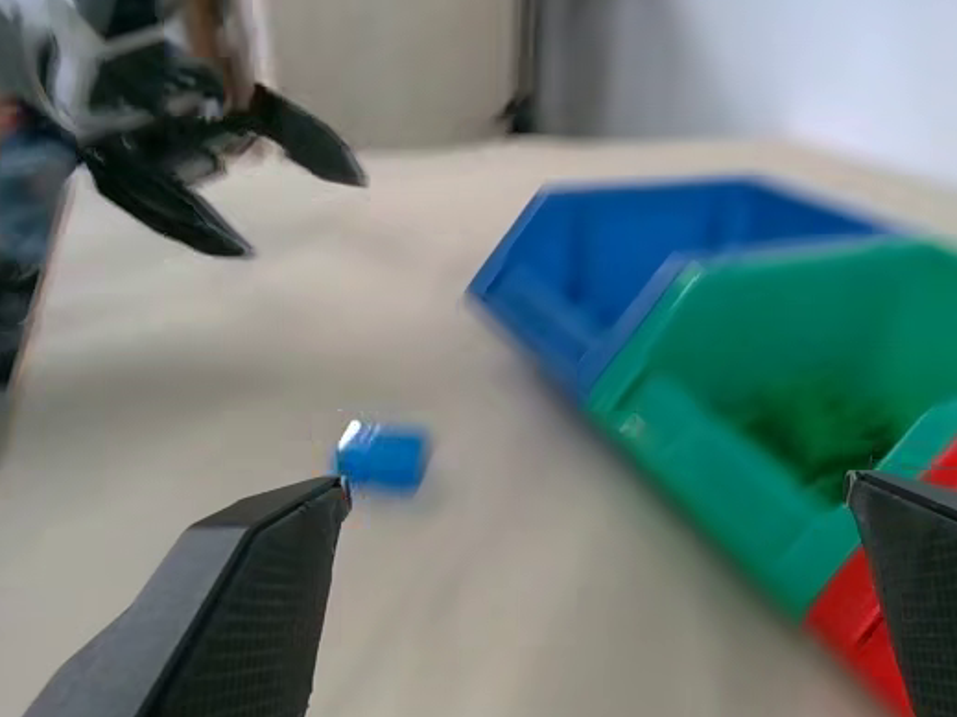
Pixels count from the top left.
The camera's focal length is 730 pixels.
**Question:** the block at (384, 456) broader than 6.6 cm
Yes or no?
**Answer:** no

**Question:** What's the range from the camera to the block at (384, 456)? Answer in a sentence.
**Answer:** The block at (384, 456) sits 264 mm from the camera.

